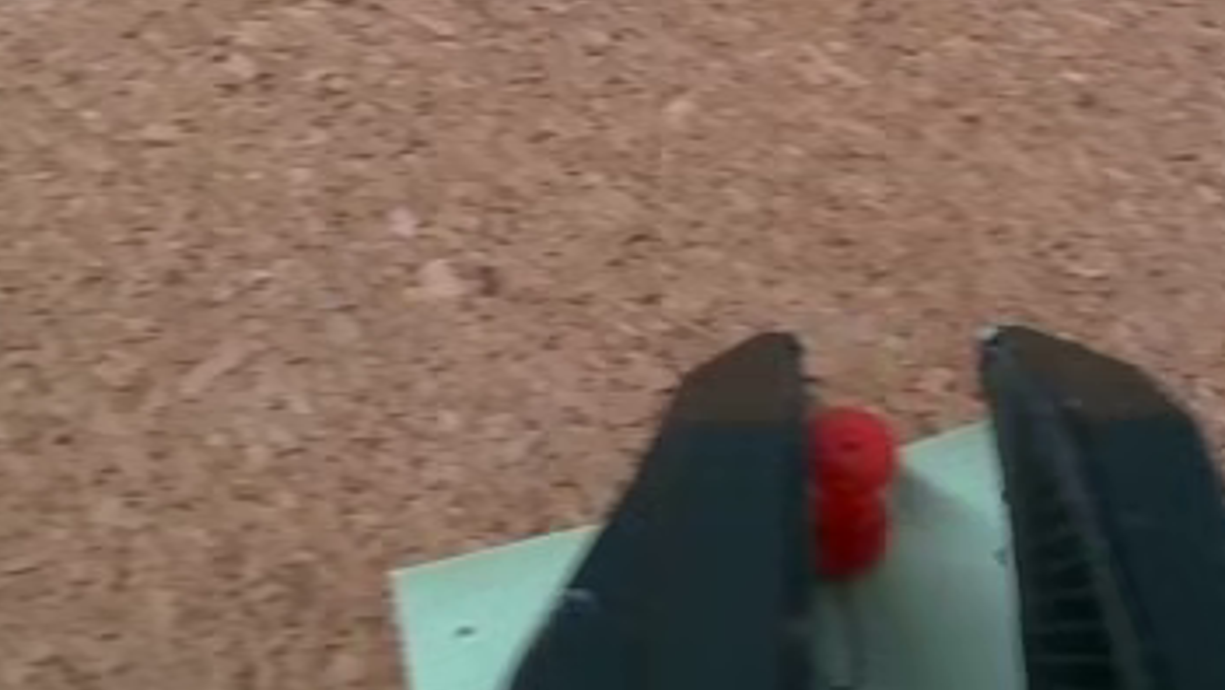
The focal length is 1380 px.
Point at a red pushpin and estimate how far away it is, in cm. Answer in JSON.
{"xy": [848, 485], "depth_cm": 9.9}
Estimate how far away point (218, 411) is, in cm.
10.8
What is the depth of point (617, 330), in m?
0.113
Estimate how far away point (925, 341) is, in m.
0.114
